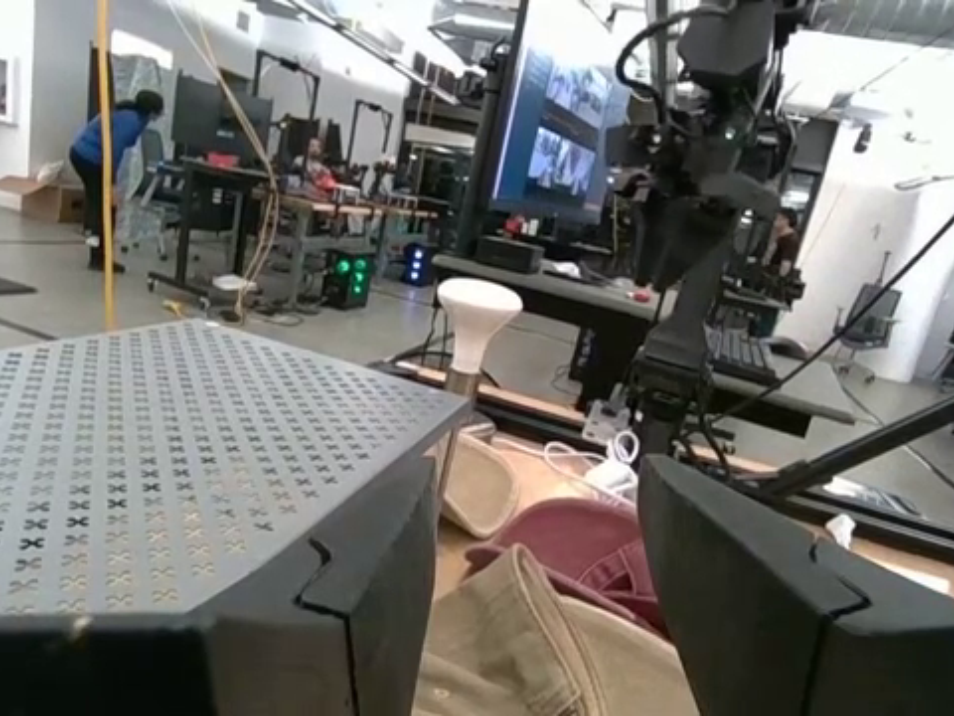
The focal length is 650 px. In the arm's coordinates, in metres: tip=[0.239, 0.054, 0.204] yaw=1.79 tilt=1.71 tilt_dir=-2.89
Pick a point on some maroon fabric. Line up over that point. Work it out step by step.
Maroon fabric: at (579, 534)
Going straight down, the gripper lands: below the image
Error right in the image: about 0.107 m
Error up in the image: about 0.366 m
Image right, in the arm's axes = (cos(yaw), sin(yaw)) = (cos(1.79), sin(1.79)) = (-0.217, 0.976)
Image up, in the arm's axes = (-sin(yaw), cos(yaw)) = (-0.976, -0.217)
Move = error right * image right + error up * image up = 0.107 * (-0.217, 0.976) + 0.366 * (-0.976, -0.217) = (-0.380, 0.025) m
New position = tip + move = (0.239, 0.054) + (-0.380, 0.025) = (-0.141, 0.079) m
Distance to move = sqrt((-0.380)^2 + 0.025^2) = 0.381 m
Lined up already (within 0.02 m)? 0.381 >= 0.02, so no
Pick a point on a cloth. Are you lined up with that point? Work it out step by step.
Cloth: at (531, 655)
Going straight down, the gripper lands: below the image
Error right in the image: about 0.053 m
Error up in the image: about 0.195 m
Image right, in the arm's axes = (cos(yaw), sin(yaw)) = (cos(1.79), sin(1.79)) = (-0.217, 0.976)
Image up, in the arm's axes = (-sin(yaw), cos(yaw)) = (-0.976, -0.217)
Move = error right * image right + error up * image up = 0.053 * (-0.217, 0.976) + 0.195 * (-0.976, -0.217) = (-0.202, 0.009) m
New position = tip + move = (0.239, 0.054) + (-0.202, 0.009) = (0.037, 0.063) m
Distance to move = sqrt((-0.202)^2 + 0.009^2) = 0.202 m
Lined up (within 0.02 m)? 0.202 >= 0.02, so no
